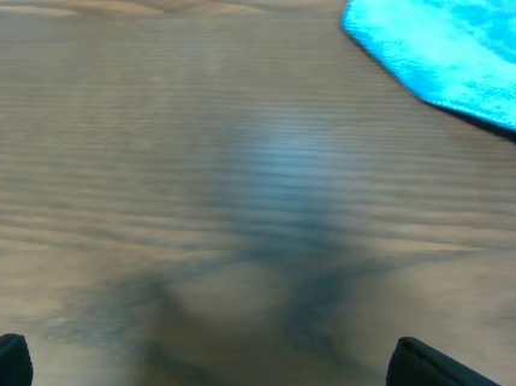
the blue cloth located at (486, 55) lateral position vs fingertips	18cm to the right
tool-frame up/down offset to the blue cloth	6cm up
the blue cloth approach depth from the jaw tips	20cm
